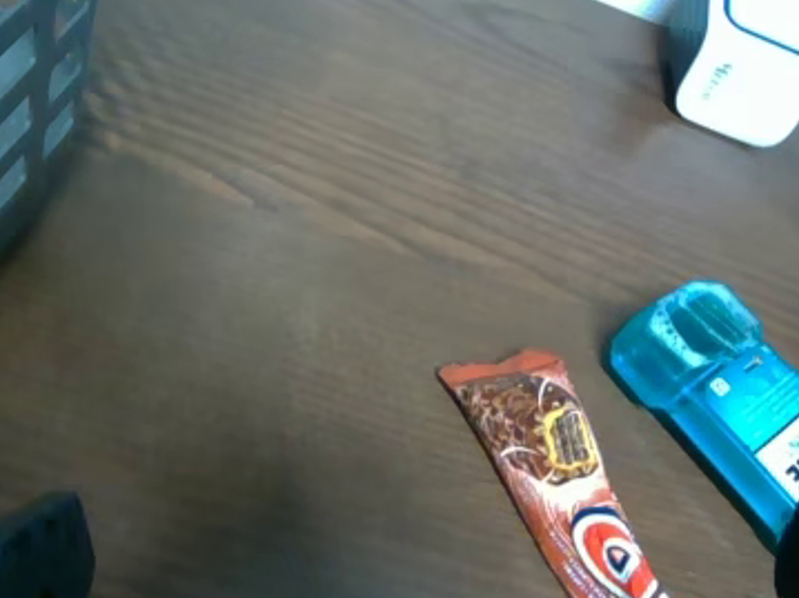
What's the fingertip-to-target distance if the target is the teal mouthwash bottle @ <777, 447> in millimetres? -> approx 229 mm
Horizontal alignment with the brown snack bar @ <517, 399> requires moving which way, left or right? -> I'd say right.
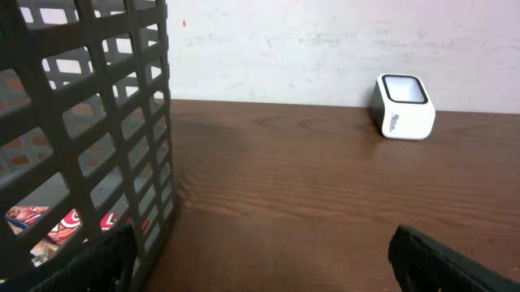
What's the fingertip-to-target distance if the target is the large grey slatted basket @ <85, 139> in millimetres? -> approx 95 mm
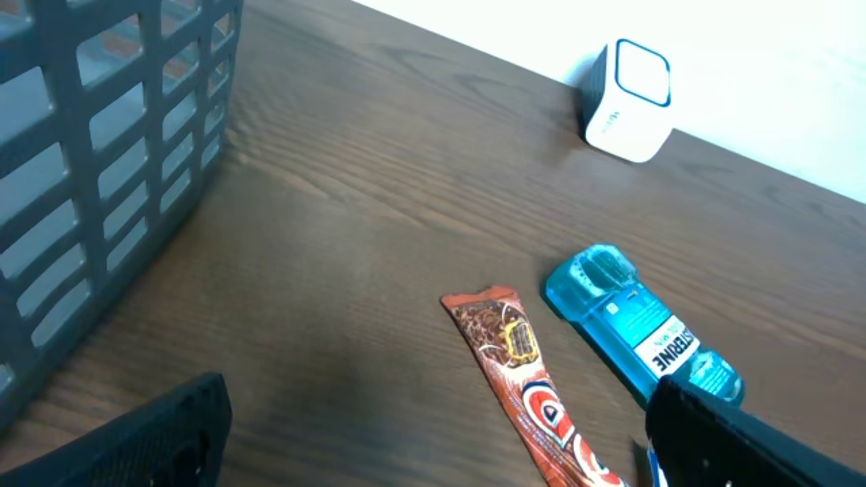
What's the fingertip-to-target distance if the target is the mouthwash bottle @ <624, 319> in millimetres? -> approx 227 mm
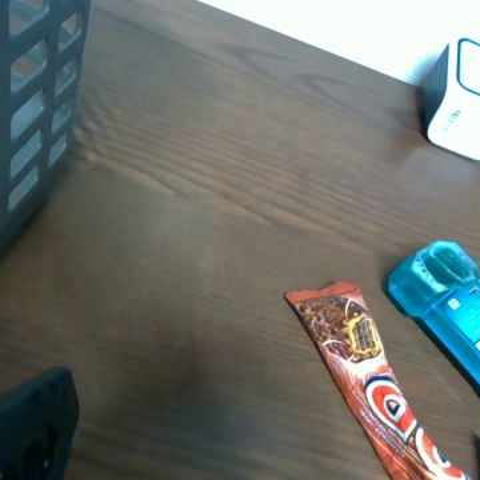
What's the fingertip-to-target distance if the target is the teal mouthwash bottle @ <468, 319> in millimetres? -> approx 227 mm
